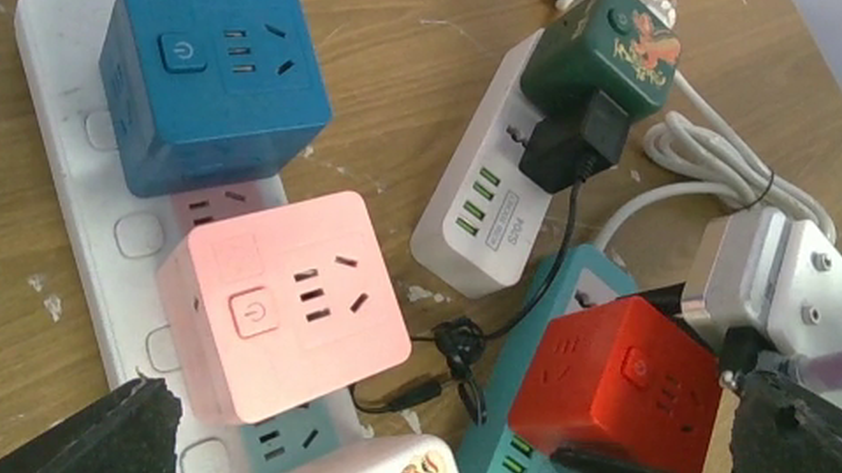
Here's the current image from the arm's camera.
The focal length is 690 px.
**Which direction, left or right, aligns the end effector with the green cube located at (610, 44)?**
right

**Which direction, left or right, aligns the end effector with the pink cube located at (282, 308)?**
left

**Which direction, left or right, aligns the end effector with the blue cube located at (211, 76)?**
left

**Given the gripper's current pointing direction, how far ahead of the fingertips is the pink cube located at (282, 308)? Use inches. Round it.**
4 in

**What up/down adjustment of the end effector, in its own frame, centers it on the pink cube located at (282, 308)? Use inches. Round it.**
down 2 in

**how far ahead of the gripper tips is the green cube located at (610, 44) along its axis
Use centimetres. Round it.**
26 cm

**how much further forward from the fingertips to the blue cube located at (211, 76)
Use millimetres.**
140 mm

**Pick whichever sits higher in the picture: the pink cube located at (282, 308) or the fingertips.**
the pink cube located at (282, 308)

